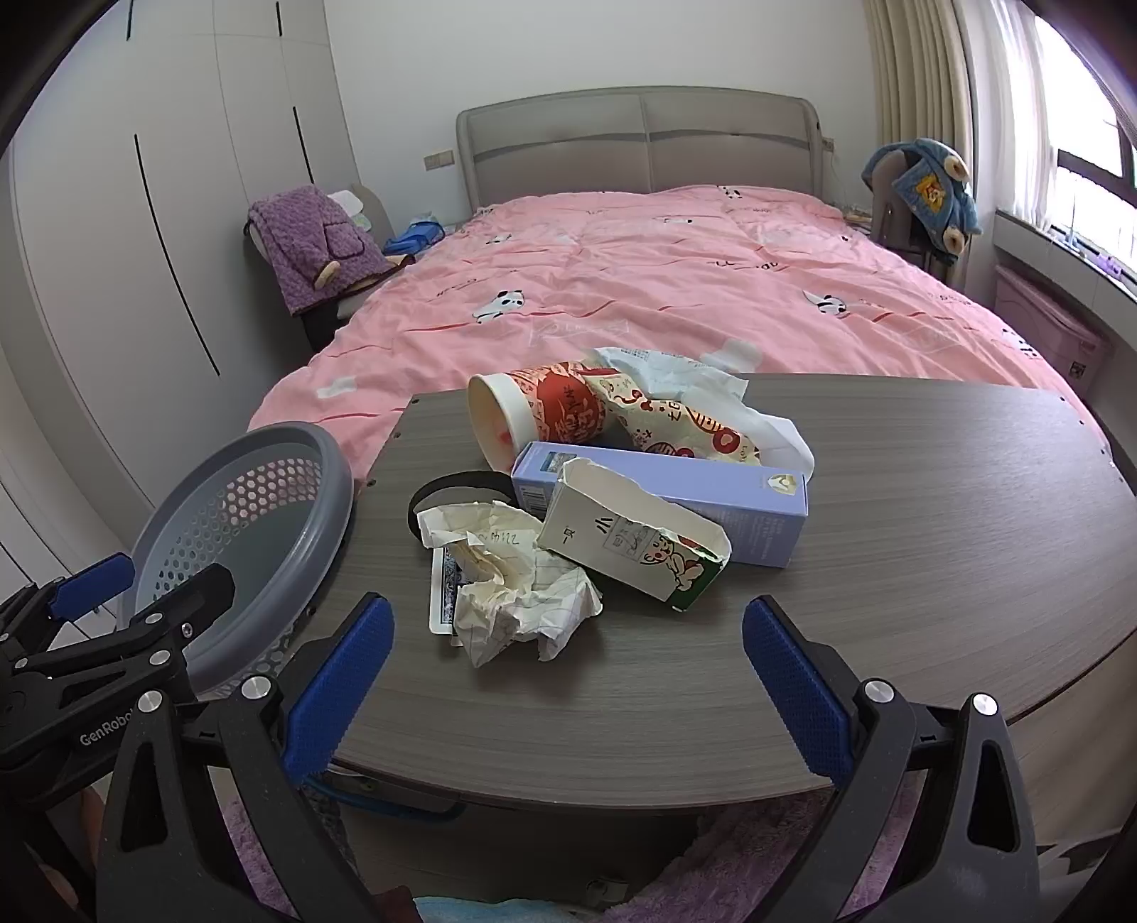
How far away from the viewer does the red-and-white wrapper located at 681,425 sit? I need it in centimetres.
23.1 cm
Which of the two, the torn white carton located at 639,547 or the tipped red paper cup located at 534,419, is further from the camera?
the tipped red paper cup
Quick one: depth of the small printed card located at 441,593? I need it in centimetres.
21.1 cm
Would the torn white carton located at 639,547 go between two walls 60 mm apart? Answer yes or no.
yes
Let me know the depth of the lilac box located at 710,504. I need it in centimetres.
19.6 cm
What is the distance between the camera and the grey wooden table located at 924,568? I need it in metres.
0.188 m
